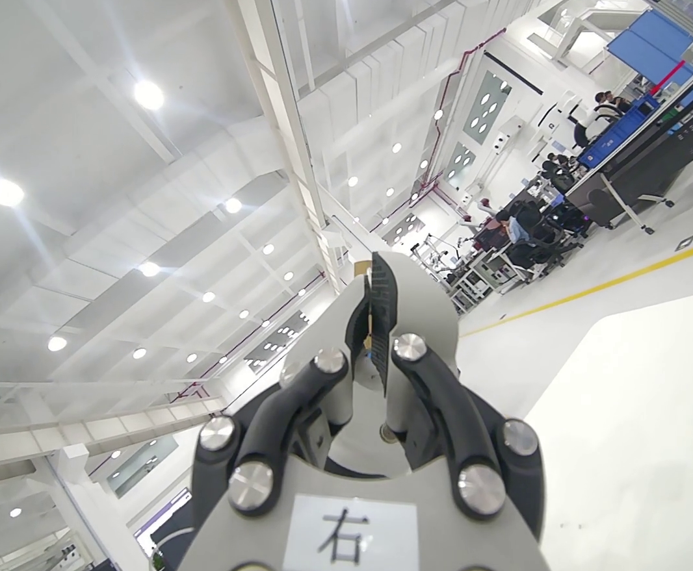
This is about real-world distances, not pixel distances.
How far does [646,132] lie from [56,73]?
470.0cm

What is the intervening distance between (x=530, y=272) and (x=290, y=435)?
5.141 m

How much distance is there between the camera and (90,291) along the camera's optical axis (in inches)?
140.55

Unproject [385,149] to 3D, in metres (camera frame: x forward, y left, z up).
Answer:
(5.953, -0.756, 2.656)

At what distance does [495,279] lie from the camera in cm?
536.7

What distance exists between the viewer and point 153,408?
21.094 ft

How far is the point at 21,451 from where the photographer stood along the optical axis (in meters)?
3.574

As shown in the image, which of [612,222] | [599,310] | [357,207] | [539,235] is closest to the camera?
[599,310]

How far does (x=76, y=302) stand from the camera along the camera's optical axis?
11.713ft

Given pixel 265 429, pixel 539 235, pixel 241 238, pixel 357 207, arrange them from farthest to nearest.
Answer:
pixel 357 207, pixel 241 238, pixel 539 235, pixel 265 429

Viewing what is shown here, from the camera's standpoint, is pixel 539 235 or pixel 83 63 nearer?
pixel 83 63

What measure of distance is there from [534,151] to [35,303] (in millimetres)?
7952

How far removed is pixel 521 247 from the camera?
4.173m

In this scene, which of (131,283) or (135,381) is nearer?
(131,283)

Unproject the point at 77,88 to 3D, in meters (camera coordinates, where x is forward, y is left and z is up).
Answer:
(2.347, 2.215, 1.613)

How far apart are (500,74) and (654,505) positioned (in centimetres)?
739.1

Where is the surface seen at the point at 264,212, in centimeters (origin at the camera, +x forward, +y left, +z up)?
(500.6, 132.7, 119.5)

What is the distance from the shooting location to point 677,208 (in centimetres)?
232.7

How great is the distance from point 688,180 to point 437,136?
15.936 ft

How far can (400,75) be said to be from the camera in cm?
414.3

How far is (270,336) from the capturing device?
7.427 m

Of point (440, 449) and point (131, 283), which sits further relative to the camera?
point (131, 283)

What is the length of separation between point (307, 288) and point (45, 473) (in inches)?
212.40
